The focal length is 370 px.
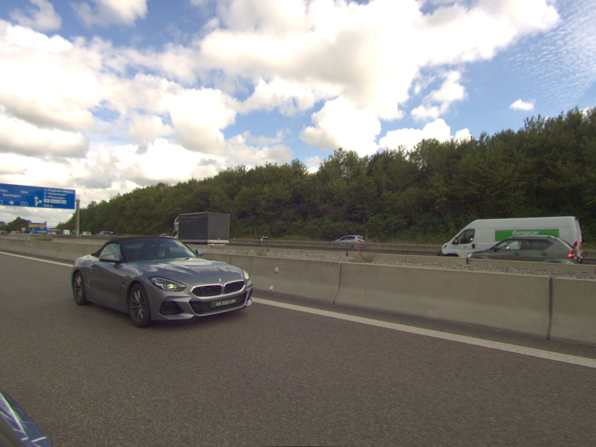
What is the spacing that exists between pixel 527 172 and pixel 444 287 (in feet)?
159

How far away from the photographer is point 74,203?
77.5 metres

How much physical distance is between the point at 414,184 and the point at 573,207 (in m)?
25.5

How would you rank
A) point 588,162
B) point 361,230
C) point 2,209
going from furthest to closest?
1. point 2,209
2. point 361,230
3. point 588,162

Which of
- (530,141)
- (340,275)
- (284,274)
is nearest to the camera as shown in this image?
(340,275)

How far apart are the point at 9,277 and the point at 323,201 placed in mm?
56446

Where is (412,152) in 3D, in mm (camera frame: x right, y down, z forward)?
(20750, -12456, 66939)

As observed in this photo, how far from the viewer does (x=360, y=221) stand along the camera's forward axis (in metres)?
58.7

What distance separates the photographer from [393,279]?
255 inches

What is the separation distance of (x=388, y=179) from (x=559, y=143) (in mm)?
28140

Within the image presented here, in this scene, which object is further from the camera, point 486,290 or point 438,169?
point 438,169

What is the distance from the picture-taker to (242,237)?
107 ft

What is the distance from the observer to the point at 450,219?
49979 mm

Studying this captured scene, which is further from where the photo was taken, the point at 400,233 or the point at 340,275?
the point at 400,233

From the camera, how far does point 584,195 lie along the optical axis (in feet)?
140

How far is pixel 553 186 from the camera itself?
131 feet

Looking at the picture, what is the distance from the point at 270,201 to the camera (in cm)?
7288

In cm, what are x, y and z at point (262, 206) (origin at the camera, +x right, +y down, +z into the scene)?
(-705, -323, 7407)

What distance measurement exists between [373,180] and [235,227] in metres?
38.8

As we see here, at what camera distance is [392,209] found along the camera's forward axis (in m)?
57.4

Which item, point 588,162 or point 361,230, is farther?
point 361,230

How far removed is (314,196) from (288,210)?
8030 mm

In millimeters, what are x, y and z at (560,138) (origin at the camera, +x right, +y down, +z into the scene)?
(31385, -9897, 43962)
